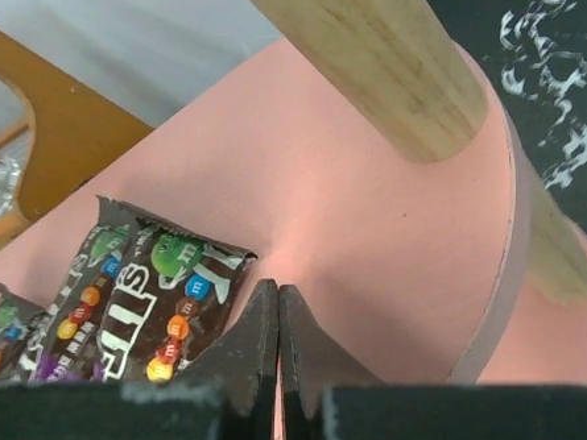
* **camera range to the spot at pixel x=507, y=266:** 13 cm
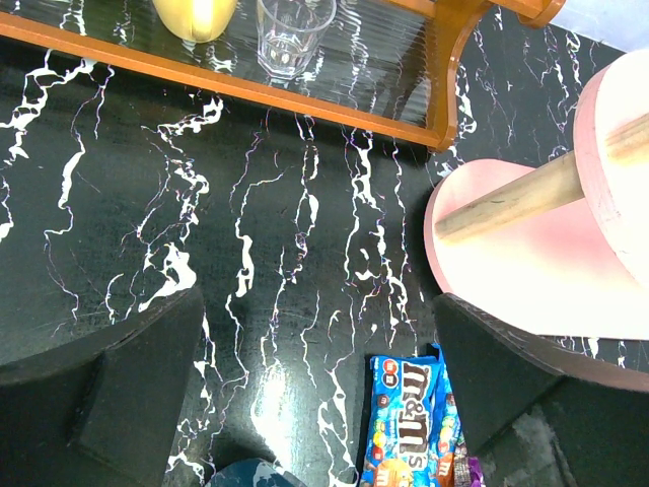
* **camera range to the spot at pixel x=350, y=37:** 43 cm
